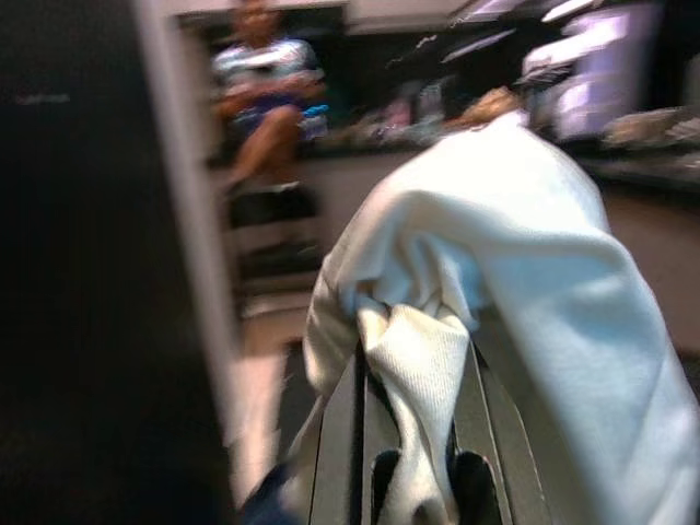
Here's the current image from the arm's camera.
Prompt: Determine the additional camera distance of the point at (x=375, y=220) over the point at (x=354, y=405). Reply in plain English.
Response: The distance from the camera to the point at (x=375, y=220) exceeds that to the point at (x=354, y=405) by 22 mm.

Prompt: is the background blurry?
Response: yes, the background is quite blurry.

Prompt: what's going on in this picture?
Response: a dark gripper is holding up a bunched white cloth in a blurry room, with a person sitting in the background.

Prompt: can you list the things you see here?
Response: there's a white cloth, a dark gripper, a seated person, and a counter with blurry items on it.

Prompt: Can you tell how far the white garment at pixel (x=527, y=246) is from the camera? Reply in plain English.
Response: The white garment at pixel (x=527, y=246) sits 90 mm from the camera.

Prompt: Find the real distance, not the image one, between the point at (x=532, y=479) and the white garment at pixel (x=527, y=246). Reply in plain English.
Response: The actual distance between the point at (x=532, y=479) and the white garment at pixel (x=527, y=246) is close to 44 mm.

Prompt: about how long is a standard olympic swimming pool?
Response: 50 meters

Prompt: depth from camera for the point at (x=623, y=469)
Reply in plain English.
Response: The z-distance from the camera to the point at (x=623, y=469) is 89 mm.

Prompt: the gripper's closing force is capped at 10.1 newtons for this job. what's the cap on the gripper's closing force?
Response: the closing force is capped at 10.1 newtons.

